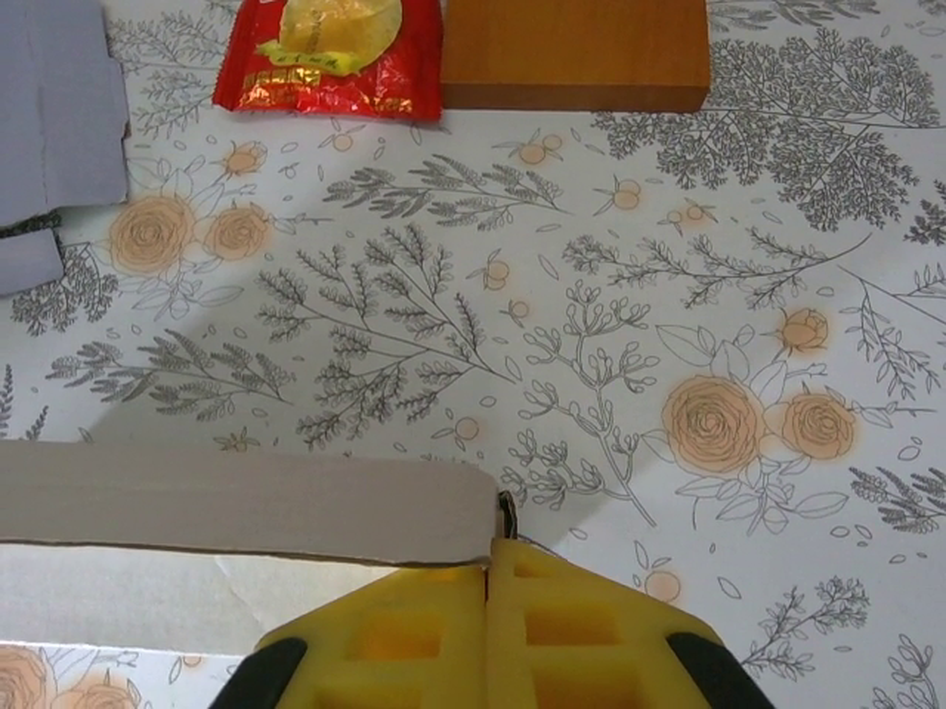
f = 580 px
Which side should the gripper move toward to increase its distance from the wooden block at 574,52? left
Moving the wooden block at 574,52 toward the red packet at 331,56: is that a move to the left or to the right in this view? left
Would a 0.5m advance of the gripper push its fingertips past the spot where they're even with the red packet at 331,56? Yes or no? yes
